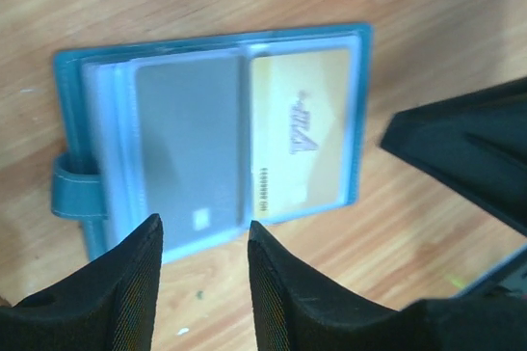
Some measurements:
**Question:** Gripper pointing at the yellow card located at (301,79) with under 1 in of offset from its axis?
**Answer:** No

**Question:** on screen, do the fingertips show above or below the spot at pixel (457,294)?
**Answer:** The fingertips appear above the spot at pixel (457,294) in the camera image.

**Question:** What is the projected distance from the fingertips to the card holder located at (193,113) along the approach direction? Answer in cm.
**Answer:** Roughly 5.3 cm ahead of the tips.

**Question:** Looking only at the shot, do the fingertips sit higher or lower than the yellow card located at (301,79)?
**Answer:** The fingertips are lower in the shot.

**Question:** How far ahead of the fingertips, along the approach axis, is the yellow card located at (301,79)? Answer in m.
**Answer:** 0.085 m.

